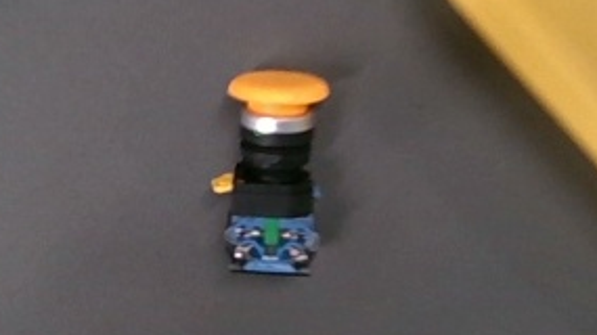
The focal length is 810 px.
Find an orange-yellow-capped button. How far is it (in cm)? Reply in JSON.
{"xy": [271, 91], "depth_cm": 30.6}
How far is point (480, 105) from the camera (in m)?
0.33
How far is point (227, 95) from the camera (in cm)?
33.8
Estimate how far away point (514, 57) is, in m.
0.29
